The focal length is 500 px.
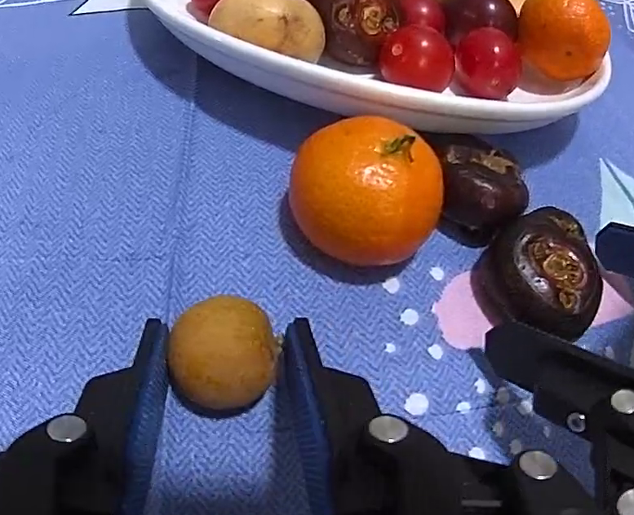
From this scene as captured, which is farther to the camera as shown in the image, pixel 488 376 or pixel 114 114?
pixel 114 114

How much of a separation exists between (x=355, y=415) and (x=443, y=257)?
3.50 inches

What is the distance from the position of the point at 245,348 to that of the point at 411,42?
133 mm

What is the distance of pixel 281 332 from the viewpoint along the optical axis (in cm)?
14.0

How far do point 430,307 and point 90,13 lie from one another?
0.222 m

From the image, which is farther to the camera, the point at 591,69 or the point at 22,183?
the point at 591,69

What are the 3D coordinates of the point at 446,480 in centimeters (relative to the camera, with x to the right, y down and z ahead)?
(2.1, 3.5, 7.2)

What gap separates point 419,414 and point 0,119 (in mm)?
189

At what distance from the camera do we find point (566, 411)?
106 millimetres

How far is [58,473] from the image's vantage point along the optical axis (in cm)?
6.6

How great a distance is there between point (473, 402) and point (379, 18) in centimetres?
15.1

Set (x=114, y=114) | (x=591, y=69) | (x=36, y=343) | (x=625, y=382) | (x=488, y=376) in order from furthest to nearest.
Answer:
(x=591, y=69) > (x=114, y=114) > (x=488, y=376) > (x=36, y=343) > (x=625, y=382)

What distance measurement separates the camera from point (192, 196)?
162 millimetres

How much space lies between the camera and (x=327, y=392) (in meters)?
0.096

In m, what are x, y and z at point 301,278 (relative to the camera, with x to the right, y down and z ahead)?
(-0.005, 0.006, 0.152)

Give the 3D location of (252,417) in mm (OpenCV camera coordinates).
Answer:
(-15, 41, 124)

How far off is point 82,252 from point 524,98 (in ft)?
0.667

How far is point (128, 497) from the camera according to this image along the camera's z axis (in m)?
0.071

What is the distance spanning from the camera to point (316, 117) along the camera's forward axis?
19.7 cm

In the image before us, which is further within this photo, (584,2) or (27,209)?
(584,2)

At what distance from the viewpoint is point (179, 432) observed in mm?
117

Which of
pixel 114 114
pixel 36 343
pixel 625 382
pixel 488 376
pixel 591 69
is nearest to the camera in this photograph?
pixel 625 382

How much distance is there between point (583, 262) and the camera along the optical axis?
146mm
